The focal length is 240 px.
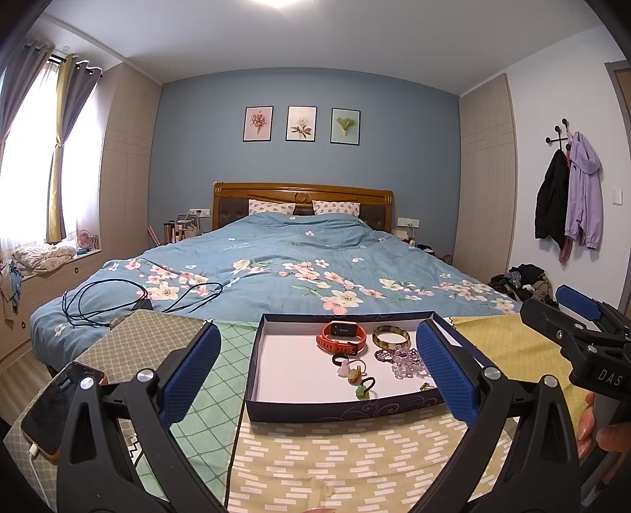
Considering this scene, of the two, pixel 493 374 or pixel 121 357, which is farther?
pixel 121 357

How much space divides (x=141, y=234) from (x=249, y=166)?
148.5cm

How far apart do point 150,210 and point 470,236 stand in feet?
11.853

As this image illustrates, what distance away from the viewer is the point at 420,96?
85.19 inches

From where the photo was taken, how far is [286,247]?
116.0cm

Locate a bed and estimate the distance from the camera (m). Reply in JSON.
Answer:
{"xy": [300, 272], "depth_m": 0.811}

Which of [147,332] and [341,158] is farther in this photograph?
[341,158]

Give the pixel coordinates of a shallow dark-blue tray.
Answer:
(258, 355)

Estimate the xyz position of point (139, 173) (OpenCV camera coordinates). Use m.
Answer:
(-1.992, -0.903, 2.047)

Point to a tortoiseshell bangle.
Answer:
[391,336]

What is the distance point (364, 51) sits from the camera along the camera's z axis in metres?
1.696

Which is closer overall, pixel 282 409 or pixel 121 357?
pixel 282 409

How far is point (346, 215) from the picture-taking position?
6.888 ft

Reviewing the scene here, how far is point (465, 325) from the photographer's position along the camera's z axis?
1.272 ft

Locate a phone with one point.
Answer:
(59, 407)

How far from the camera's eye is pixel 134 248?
212.7 cm

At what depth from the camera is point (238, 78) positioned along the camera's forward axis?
207.9 cm

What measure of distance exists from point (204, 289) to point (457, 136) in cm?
292.5

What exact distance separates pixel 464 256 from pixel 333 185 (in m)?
1.606

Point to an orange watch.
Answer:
(342, 336)

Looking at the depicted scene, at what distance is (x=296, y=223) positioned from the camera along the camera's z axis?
6.653ft

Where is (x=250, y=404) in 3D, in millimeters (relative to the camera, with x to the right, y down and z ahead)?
(-61, 135, 183)
